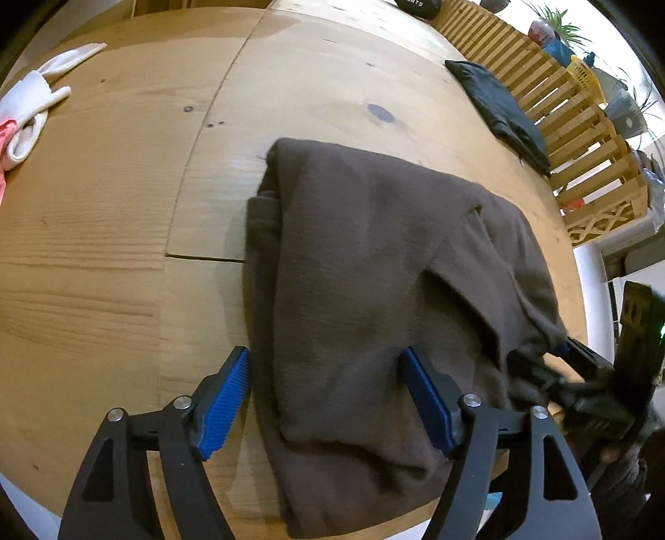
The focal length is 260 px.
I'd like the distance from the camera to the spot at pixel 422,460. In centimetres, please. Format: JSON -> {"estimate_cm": 10.9}
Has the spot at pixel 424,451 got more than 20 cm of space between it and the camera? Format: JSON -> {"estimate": false}
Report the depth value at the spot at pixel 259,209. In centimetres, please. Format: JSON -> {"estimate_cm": 13.4}
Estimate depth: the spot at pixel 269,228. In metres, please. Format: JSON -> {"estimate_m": 0.133}
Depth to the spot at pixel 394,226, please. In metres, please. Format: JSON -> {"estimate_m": 0.129}
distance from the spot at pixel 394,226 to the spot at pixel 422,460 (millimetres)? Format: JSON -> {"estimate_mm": 129}
